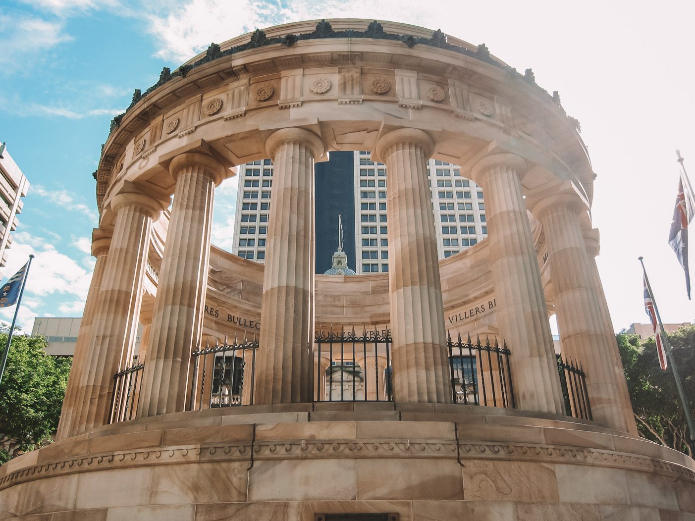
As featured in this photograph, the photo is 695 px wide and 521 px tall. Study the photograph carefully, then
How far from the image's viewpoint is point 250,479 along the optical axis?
1431 cm

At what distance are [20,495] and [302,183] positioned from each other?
1349 cm

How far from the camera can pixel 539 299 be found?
2141cm

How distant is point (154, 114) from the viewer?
2731 centimetres

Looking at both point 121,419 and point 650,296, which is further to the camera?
point 650,296

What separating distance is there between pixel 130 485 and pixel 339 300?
24.3m

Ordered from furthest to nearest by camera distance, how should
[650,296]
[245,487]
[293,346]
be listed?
[650,296] > [293,346] > [245,487]

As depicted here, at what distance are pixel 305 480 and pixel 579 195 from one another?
19582mm

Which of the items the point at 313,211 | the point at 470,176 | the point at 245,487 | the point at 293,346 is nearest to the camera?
the point at 245,487

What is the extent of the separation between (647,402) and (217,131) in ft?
144

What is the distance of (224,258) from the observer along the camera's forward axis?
36.9 metres

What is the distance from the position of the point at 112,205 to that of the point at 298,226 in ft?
37.2

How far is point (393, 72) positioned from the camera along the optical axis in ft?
80.8

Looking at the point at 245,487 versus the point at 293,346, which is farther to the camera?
the point at 293,346

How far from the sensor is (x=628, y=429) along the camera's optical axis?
77.3 feet

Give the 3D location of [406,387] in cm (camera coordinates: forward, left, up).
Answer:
(1820, -186, -401)

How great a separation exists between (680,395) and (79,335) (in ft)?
137

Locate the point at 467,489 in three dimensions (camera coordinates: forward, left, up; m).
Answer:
(14.34, -2.98, -5.68)

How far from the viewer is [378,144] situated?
933 inches

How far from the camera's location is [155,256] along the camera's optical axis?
32.6m

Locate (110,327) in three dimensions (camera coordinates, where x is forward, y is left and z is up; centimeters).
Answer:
(2403, 989, -280)

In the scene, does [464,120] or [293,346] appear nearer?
[293,346]

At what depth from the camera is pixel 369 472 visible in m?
14.3
